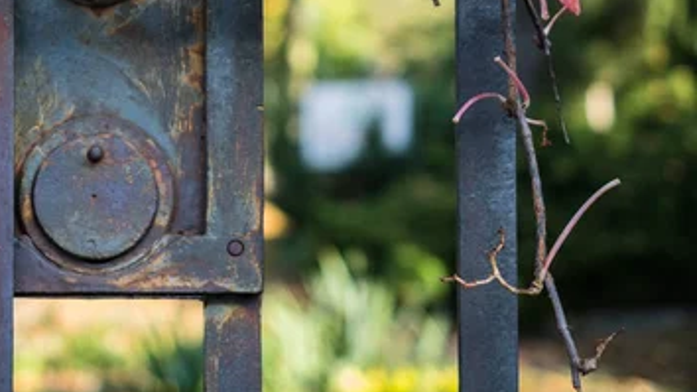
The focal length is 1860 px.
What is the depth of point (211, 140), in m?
0.644
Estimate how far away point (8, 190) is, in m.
0.633
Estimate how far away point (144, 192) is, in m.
0.642
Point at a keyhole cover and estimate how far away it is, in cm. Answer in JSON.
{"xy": [95, 196], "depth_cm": 64.2}
